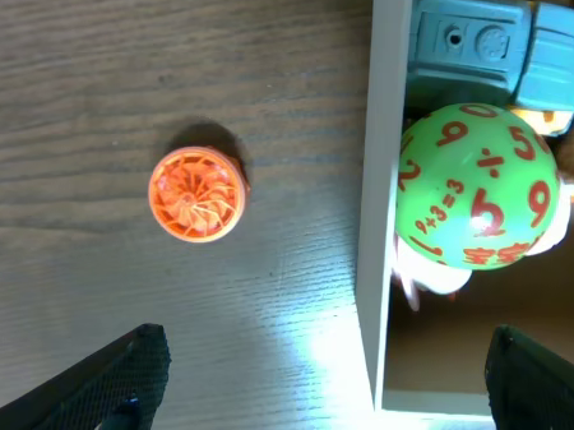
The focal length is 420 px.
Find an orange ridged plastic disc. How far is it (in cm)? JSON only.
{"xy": [198, 186], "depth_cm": 21.9}
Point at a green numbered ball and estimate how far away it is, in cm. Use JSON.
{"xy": [478, 185], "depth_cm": 14.4}
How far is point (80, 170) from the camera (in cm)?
24.3
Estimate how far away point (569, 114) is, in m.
0.181
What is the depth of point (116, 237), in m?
0.251
